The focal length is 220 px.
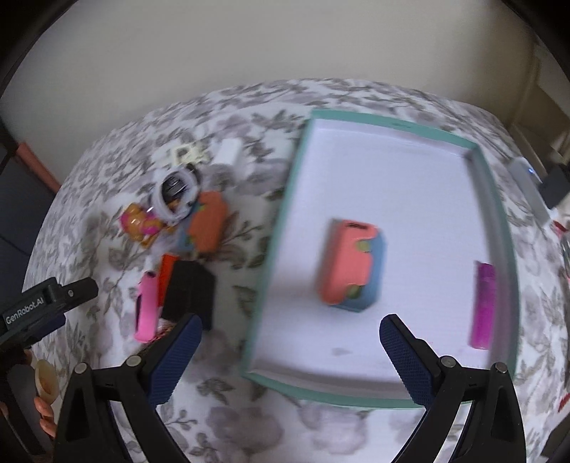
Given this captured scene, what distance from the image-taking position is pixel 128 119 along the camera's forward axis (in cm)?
45.2

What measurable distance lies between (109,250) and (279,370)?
0.906ft

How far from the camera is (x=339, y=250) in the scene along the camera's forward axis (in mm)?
164

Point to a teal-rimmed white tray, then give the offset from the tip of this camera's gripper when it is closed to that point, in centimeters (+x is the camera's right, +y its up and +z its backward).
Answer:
(285,199), offset (-0.4, 7.9, -5.2)

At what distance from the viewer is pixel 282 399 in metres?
0.144

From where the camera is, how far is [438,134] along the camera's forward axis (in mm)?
204

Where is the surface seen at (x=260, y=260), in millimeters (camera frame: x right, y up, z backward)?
(-25, -8, -196)

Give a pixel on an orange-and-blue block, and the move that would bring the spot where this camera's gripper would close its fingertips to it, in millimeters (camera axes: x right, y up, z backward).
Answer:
(351, 264), offset (45, 27, -29)

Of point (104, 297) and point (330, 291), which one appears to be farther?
point (104, 297)

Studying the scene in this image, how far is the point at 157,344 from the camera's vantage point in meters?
0.073

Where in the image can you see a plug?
[531,189]

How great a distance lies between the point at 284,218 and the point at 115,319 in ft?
0.752

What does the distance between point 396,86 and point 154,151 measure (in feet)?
1.574

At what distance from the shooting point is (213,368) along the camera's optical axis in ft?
0.526

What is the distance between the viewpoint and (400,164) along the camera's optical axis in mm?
215

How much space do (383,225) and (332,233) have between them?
4.9 cm

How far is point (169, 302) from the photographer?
0.149 metres

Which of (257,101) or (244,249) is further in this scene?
(257,101)

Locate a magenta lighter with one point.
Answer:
[483,306]

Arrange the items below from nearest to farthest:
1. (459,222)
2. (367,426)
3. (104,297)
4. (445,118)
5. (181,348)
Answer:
(181,348) < (367,426) < (459,222) < (104,297) < (445,118)

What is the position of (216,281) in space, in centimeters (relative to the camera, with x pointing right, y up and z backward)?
(-6.6, -2.8, -19.3)

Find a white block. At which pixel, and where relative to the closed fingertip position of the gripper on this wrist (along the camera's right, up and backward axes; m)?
(228, 153), offset (-0.064, 0.139, -0.080)
